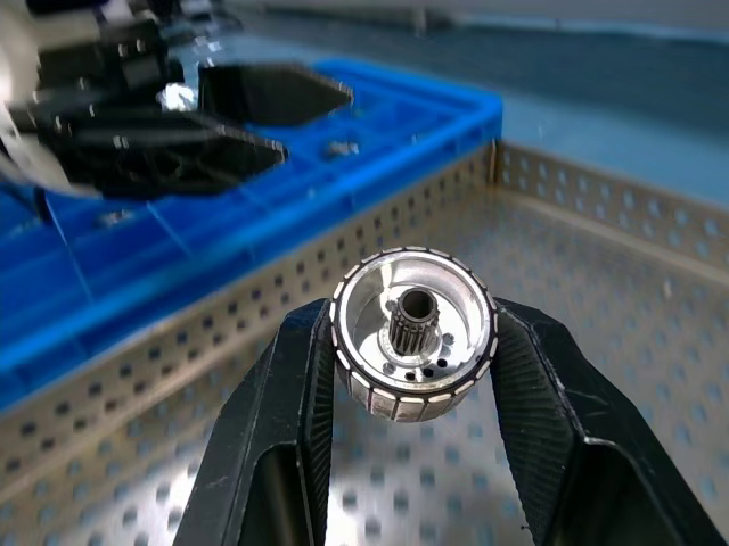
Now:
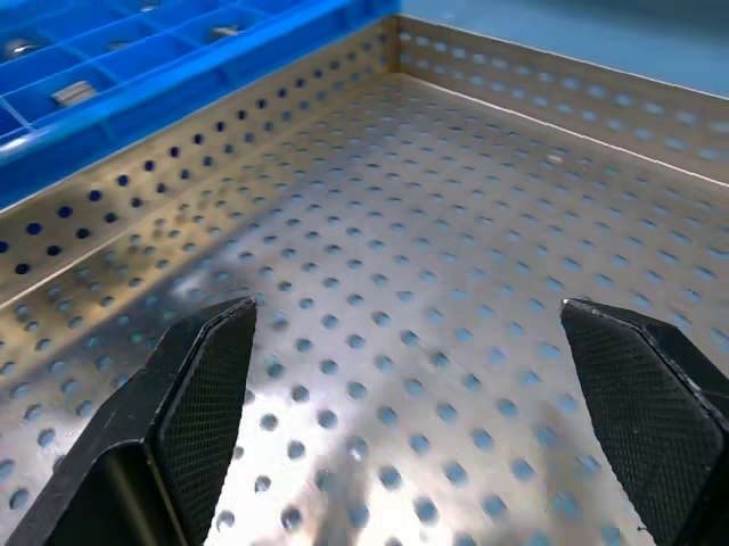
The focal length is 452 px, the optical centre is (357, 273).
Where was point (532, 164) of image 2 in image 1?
[641, 290]
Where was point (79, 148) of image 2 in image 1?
[228, 267]
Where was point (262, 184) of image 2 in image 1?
hidden
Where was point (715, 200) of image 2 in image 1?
out of view
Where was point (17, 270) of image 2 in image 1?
[164, 371]
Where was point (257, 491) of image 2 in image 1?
out of view
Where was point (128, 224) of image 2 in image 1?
[255, 330]
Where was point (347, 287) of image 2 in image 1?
hidden
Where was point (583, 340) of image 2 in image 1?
on the gripper
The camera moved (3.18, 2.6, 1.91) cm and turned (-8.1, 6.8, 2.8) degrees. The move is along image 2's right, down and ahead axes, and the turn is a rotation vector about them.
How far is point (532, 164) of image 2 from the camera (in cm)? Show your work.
Same point in image 1: (641, 290)
Lens distortion: small
Without the rotation = (641, 290) rotated by (8.1, -6.8, -2.8) degrees = (572, 215)
Parallax in y = 215 - 164 = 51 px
Pixels from centre = 215 - 273 = -58 px
Depth = (focal length · move down - pixels from centre · move ahead) / parallax = (452 · 2.6 - (-58) · 1.91) / 51 = (1175.2 - (-110.78)) / 51 = 1285.98 / 51 = 25.2 cm
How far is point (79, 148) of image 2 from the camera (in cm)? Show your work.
Same point in image 1: (228, 267)
Lens distortion: small
Without the rotation = (228, 267) rotated by (8.1, -6.8, -2.8) degrees = (164, 209)
Parallax in x = 164 - 79 = 85 px
Pixels from centre = 164 - 357 = -193 px
Depth = (focal length · move right - pixels from centre · move ahead) / parallax = (452 · 3.18 - (-193) · 1.91) / 85 = (1437.36 - (-368.63)) / 85 = 1805.99 / 85 = 21.2 cm
